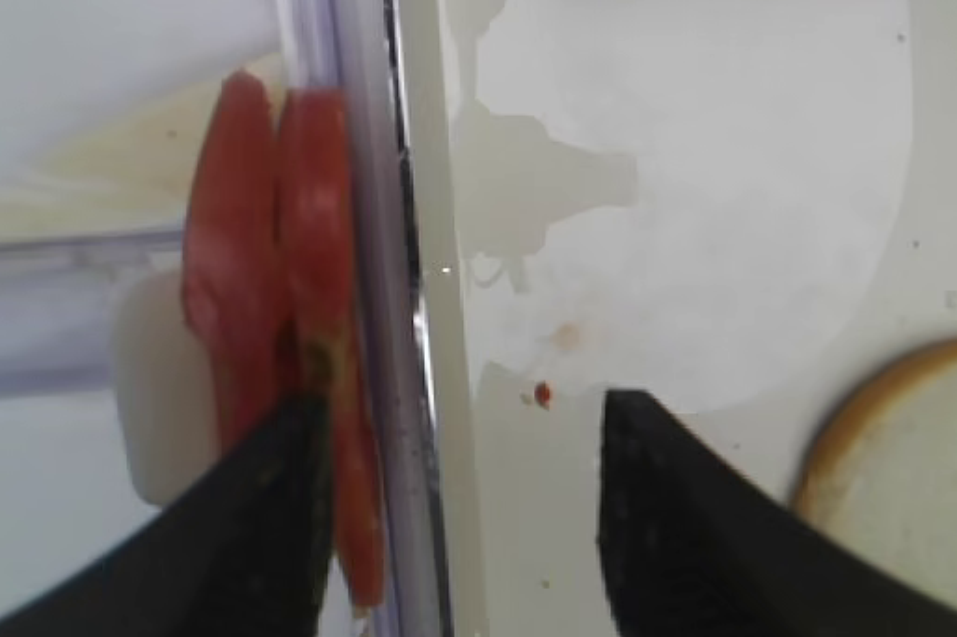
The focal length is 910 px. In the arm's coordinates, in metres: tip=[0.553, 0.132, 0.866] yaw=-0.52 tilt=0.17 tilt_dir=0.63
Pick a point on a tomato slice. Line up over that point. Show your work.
Tomato slice: pixel (317, 233)
Going straight down, the gripper lands at: (437, 288)
Offset right in the picture ≈ -0.021 m
Offset up in the picture ≈ 0.025 m
Picture right, in the arm's axes = (cos(yaw), sin(yaw)) = (cos(-0.52), sin(-0.52)) = (0.868, -0.497)
Picture up, in the arm's axes = (-sin(yaw), cos(yaw)) = (0.497, 0.868)
Move = offset right × picture right + offset up × picture up = -0.021 × (0.868, -0.497) + 0.025 × (0.497, 0.868) = (-0.006, 0.032) m
Goal = tip + move = (0.553, 0.132) + (-0.006, 0.032) = (0.547, 0.164) m
Distance to move = √((-0.006)² + 0.032²) = 0.033 m
Already lined up (within 0.02 m)? 0.033 ≥ 0.02, so no
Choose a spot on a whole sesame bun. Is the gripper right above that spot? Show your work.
Whole sesame bun: pixel (930, 475)
Going straight down, the gripper lands at: (437, 288)
Offset right in the picture ≈ 0.109 m
Offset up in the picture ≈ -0.041 m
Picture right, in the arm's axes = (cos(yaw), sin(yaw)) = (cos(-0.52), sin(-0.52)) = (0.868, -0.497)
Picture up, in the arm's axes = (-sin(yaw), cos(yaw)) = (0.497, 0.868)
Move = offset right × picture right + offset up × picture up = 0.109 × (0.868, -0.497) + (-0.041) × (0.497, 0.868) = (0.074, -0.090) m
Goal = tip + move = (0.553, 0.132) + (0.074, -0.090) = (0.627, 0.042) m
Distance to move = √(0.074² + (-0.090)²) = 0.117 m
Lined up (within 0.02 m)? 0.117 ≥ 0.02, so no
